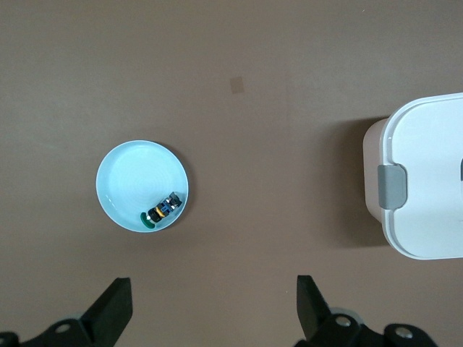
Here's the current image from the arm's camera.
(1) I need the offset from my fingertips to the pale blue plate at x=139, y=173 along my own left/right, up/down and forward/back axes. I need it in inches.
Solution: Left by 7.1 inches, then up by 1.3 inches, then forward by 15.8 inches.
